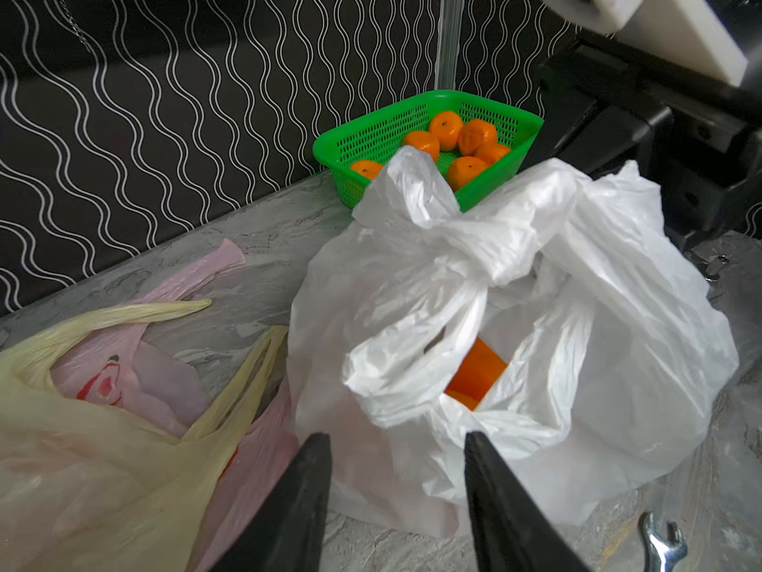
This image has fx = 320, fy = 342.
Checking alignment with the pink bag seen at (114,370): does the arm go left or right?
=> left
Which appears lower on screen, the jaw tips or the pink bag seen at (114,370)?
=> the jaw tips
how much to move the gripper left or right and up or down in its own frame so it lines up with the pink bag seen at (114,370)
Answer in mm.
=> 303 left / 152 down
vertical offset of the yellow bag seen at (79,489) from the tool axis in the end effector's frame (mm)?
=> 148 down
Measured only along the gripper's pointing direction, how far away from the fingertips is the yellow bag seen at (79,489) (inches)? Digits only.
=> 3.0
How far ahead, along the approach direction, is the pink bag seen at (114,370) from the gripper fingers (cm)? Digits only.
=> 19.4
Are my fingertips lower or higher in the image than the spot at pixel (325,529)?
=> higher
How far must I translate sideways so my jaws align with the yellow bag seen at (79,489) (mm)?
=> 232 left
